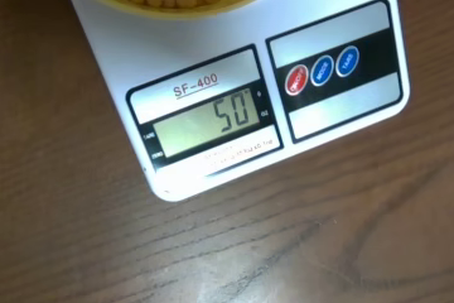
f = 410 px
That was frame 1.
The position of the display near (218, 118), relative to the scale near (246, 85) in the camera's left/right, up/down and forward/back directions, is 0.014 meters to the left, 0.016 meters down and 0.002 meters forward.
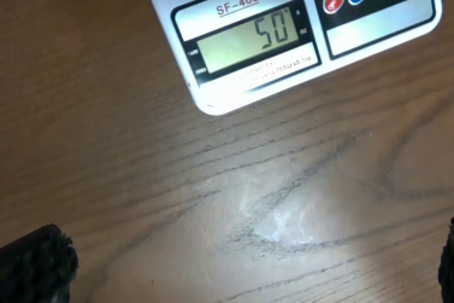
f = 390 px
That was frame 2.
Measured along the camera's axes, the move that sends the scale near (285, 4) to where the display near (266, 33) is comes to 0.010 meters to the left, 0.015 meters down and 0.003 meters forward.
